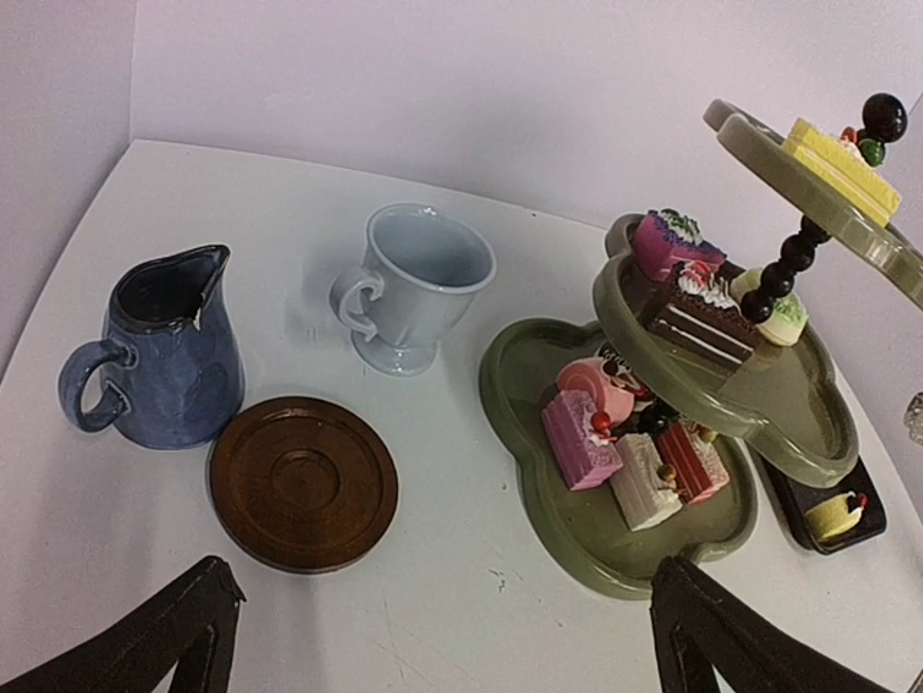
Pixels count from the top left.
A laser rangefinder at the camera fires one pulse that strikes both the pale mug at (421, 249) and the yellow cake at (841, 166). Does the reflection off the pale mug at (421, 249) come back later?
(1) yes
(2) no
(1) yes
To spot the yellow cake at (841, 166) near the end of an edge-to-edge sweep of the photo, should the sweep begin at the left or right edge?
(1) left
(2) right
(1) left
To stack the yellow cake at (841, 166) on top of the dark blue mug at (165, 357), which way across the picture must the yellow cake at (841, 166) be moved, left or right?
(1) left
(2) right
(1) left
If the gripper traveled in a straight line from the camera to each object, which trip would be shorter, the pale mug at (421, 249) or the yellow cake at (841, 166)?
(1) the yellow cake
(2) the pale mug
(1) the yellow cake
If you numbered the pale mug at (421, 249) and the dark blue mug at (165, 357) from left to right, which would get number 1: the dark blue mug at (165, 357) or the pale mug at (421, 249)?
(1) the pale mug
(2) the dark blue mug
(2) the dark blue mug
